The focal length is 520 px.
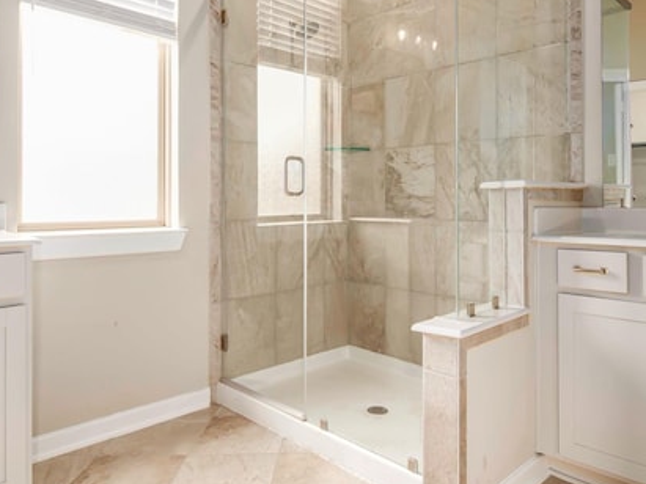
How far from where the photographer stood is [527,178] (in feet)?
6.55

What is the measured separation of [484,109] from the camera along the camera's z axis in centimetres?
189

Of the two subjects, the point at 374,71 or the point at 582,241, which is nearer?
the point at 582,241

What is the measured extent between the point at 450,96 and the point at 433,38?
0.38m

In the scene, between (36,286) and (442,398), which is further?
(36,286)

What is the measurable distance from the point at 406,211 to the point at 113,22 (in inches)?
66.4

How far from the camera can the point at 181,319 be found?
2.59 metres

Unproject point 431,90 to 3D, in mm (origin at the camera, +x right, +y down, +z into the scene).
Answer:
(567, -790, 2592)

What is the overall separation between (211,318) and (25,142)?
116cm

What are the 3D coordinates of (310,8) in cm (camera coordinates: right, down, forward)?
(-6, -122, 261)

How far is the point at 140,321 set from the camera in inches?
96.6

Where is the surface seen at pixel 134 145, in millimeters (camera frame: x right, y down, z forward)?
(-878, -460, 2454)

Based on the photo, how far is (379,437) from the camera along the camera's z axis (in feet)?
6.93

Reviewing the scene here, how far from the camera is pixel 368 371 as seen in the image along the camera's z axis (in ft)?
9.34

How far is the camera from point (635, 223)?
2007 mm

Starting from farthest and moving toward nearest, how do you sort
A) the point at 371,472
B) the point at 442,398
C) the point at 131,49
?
the point at 131,49 > the point at 371,472 > the point at 442,398

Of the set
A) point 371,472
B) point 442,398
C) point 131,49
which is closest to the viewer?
point 442,398

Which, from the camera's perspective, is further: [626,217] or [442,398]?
[626,217]

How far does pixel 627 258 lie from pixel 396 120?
1490 mm

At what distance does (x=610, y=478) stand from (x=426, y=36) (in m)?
2.10

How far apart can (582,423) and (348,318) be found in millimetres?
1374

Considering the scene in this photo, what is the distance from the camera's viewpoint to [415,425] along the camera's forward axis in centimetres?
217

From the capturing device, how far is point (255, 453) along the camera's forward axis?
2189 mm
